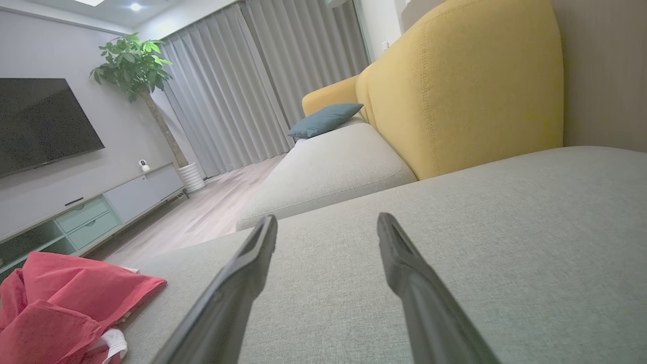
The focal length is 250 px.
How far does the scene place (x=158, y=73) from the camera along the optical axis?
9.584 feet

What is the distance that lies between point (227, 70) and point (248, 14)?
2.548ft

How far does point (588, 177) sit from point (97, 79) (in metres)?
3.97

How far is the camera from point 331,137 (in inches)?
55.19

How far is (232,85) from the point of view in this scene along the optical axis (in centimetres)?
362.8

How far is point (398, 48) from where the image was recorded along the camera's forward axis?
655 millimetres

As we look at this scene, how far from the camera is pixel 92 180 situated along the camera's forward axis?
2.39 metres

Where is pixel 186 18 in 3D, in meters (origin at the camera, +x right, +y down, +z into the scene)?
(-1.881, -2.525, 3.317)

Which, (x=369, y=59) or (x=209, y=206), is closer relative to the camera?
(x=209, y=206)

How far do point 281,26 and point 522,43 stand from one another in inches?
143.21

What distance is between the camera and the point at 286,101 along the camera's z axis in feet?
12.03

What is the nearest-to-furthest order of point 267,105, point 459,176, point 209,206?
point 459,176
point 209,206
point 267,105

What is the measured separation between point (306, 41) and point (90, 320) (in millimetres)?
3843

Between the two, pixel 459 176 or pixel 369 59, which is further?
pixel 369 59

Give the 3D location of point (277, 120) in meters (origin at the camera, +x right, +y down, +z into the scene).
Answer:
(-0.693, -1.239, 3.763)

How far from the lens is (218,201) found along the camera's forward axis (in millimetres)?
2465

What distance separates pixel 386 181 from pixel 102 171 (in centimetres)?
308.7

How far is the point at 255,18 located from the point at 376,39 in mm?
1875

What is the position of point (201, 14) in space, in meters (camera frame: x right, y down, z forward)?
(-1.655, -2.545, 3.288)

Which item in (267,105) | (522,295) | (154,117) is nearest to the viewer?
(522,295)

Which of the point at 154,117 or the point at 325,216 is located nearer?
the point at 325,216

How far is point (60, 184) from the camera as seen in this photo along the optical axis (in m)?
2.11

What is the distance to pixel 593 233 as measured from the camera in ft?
0.74
